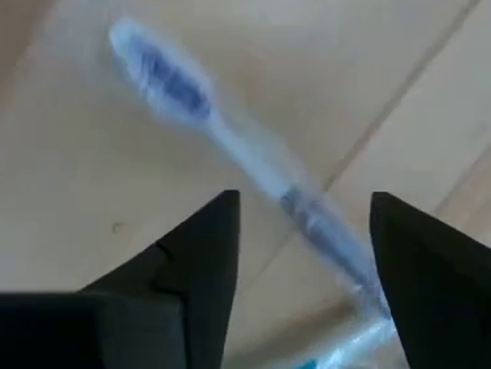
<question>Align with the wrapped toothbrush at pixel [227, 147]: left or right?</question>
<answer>Horizontally, the wrapped toothbrush at pixel [227, 147] is offset from the gripper to the left.</answer>
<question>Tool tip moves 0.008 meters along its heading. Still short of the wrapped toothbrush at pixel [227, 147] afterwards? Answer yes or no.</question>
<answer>Yes</answer>
